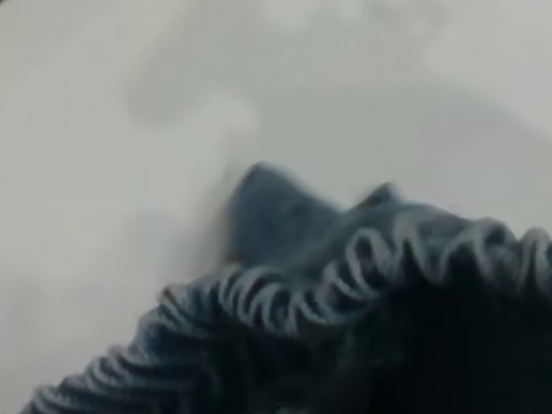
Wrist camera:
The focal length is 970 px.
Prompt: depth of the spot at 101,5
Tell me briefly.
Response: From the viewpoint of this photo, the spot at 101,5 is 480 mm away.

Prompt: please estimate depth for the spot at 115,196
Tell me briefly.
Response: The z-distance from the camera to the spot at 115,196 is 426 mm.

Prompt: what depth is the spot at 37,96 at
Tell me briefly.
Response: The range from the camera to the spot at 37,96 is 444 mm.

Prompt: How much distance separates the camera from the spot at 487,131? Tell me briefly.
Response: The depth of the spot at 487,131 is 489 mm.

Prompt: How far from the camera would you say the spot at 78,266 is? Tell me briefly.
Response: Along the camera's viewing axis, the spot at 78,266 is 405 mm out.

